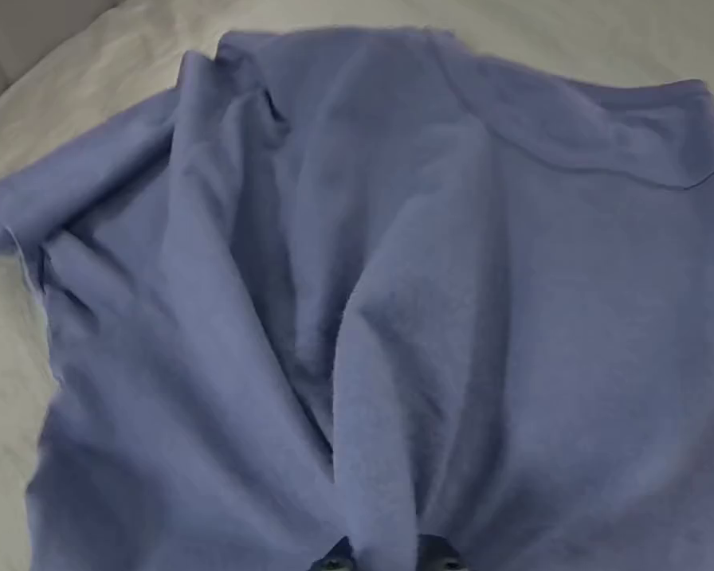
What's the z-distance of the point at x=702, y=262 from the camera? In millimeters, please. 150 mm
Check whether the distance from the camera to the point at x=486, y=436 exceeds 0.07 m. yes
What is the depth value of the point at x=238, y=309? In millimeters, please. 144 mm
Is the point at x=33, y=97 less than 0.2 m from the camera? no
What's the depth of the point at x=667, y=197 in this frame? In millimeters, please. 173 mm
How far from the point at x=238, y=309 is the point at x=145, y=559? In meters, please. 0.087 m
